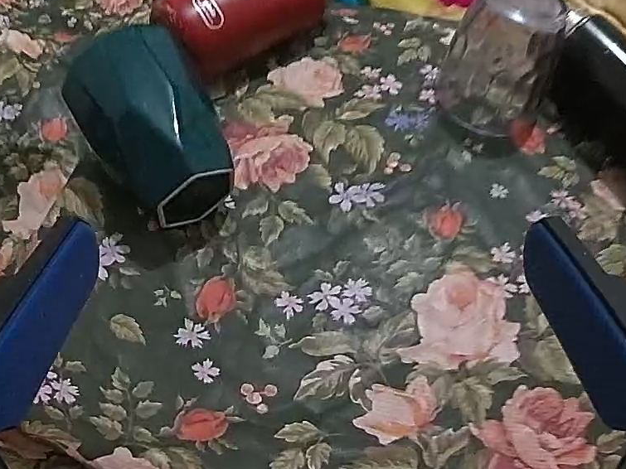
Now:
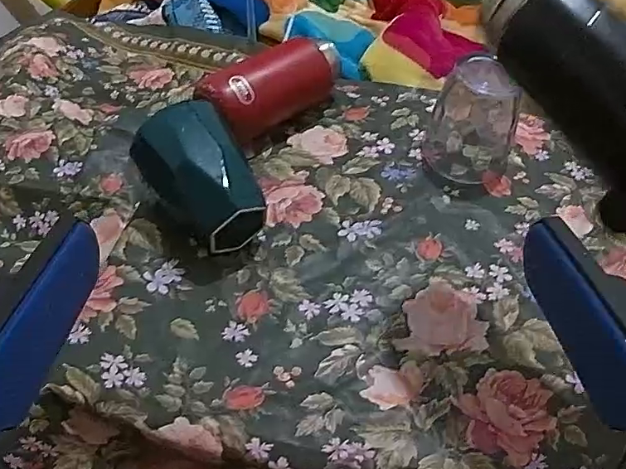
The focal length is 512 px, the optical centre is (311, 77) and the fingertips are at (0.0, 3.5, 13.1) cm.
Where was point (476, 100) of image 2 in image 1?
[508, 29]
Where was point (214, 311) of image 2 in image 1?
[165, 305]
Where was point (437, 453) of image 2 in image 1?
out of view
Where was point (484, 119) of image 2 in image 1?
[516, 55]
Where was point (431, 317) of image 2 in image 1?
[448, 317]
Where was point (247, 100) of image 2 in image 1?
[215, 24]
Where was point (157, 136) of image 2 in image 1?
[92, 72]
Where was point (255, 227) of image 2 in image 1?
[220, 193]
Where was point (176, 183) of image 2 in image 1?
[114, 135]
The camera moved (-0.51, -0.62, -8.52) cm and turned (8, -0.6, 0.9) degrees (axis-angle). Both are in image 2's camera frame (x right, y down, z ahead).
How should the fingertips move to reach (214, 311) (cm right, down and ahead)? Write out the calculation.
Match in image 1: (165, 305)
Lens distortion: large, but it has little effect on this depth
Without the rotation = (165, 305) rotated by (-8, 0.6, -0.9) degrees = (164, 399)
Disparity in y = 399 - 311 = 88 px
Pixels from centre = 399 - 77 = 322 px
Depth = (focal length · move down - pixels from centre · move ahead) / disparity = (512 · (-0.62) - 322 · (-8.52)) / 88 = (-317.44 - (-2743.44)) / 88 = 2426 / 88 = 27.6 cm
Right of the camera ≈ -5.7 cm
Down from the camera ≈ 13.9 cm
Offset = (right, down, depth) - fingertips = (-5.7, 13.9, 27.6) - (0.0, 3.5, 13.1) = (-5.7, 10.4, 14.5) cm
Between the fingers? no
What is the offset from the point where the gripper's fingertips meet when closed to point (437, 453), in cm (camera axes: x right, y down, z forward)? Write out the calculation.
Match in image 1: out of view, so can't triangulate
Estimated depth ≈ 21.1 cm
Right of the camera ≈ 6.7 cm
Down from the camera ≈ 20.0 cm
Offset = (right, down, depth) - fingertips = (6.7, 20.0, 21.1) - (0.0, 3.5, 13.1) = (6.7, 16.5, 8.0) cm
Between the fingers? no
